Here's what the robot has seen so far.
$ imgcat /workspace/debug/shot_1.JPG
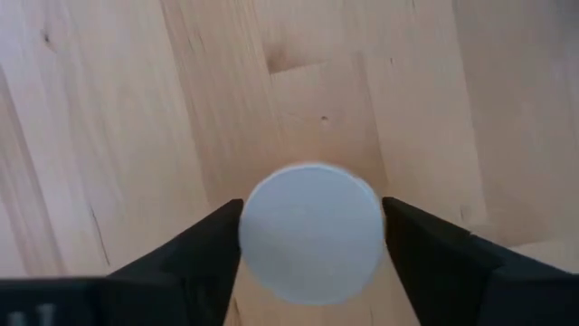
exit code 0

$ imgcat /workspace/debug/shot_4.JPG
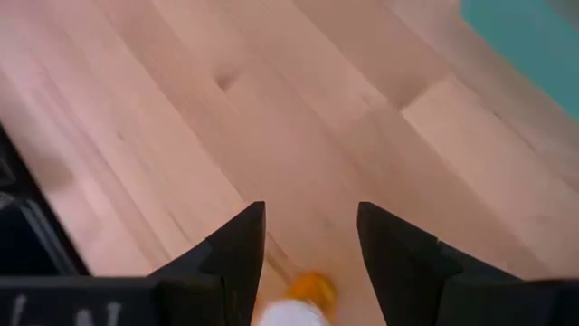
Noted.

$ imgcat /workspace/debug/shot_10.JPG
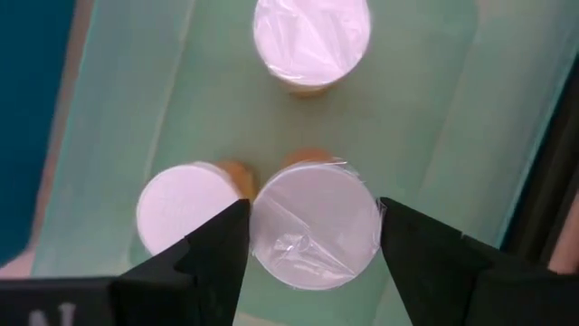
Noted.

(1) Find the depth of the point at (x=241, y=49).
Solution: approx. 6.8 inches
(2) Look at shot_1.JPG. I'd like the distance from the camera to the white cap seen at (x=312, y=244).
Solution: approx. 3.2 inches
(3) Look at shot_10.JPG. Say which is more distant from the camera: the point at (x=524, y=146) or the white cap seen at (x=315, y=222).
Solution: the point at (x=524, y=146)
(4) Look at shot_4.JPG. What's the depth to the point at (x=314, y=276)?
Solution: approx. 8.5 inches
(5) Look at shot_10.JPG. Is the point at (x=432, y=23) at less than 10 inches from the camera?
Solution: yes
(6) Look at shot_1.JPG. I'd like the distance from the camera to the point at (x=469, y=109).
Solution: approx. 5.4 inches
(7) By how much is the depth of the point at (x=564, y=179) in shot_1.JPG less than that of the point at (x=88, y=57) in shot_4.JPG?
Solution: 6.7 inches
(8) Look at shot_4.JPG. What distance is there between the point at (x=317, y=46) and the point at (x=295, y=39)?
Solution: approx. 0.8 inches
